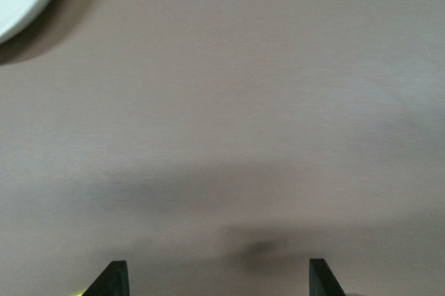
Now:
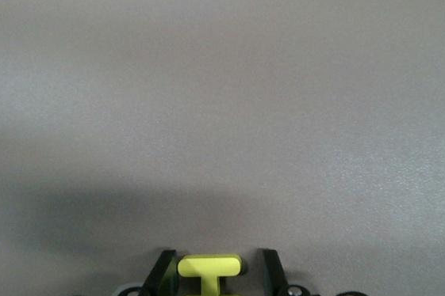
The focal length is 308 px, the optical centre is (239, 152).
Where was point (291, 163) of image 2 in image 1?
[104, 212]
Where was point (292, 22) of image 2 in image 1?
[67, 106]
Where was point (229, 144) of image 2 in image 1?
[60, 213]
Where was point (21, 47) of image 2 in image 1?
out of view
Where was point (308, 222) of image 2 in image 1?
[129, 249]
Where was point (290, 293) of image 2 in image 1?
on the gripper
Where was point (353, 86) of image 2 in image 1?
[125, 141]
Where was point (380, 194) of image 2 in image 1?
[169, 213]
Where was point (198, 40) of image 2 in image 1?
[10, 144]
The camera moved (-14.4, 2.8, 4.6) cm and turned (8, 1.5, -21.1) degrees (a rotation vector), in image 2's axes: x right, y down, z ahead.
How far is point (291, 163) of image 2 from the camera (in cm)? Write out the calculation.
Match in image 1: (104, 212)
Lens distortion: small
With the camera's turn undone = (104, 212) rotated by (-8, -1.5, 21.1) degrees = (70, 201)
Parallax in x = 70 − 291 = -221 px
Pixels from centre = 70 − 239 = -169 px
Depth = (focal length × move right − pixels from centre × move ahead) ÷ parallax = (308 × (-14.4) − (-169) × 4.6) ÷ (-221) = (-4435.2 − (-777.4)) ÷ (-221) = -3657.8 ÷ (-221) = 16.6 cm
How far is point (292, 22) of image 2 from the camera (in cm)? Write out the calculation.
Match in image 1: (67, 106)
Lens distortion: small
With the camera's turn undone = (67, 106) rotated by (-8, -1.5, 21.1) degrees = (81, 89)
Parallax in x = 81 − 292 = -211 px
Pixels from centre = 81 − 239 = -158 px
Depth = (focal length × move right − pixels from centre × move ahead) ÷ parallax = (308 × (-14.4) − (-158) × 4.6) ÷ (-211) = (-4435.2 − (-726.8)) ÷ (-211) = -3708.4 ÷ (-211) = 17.6 cm
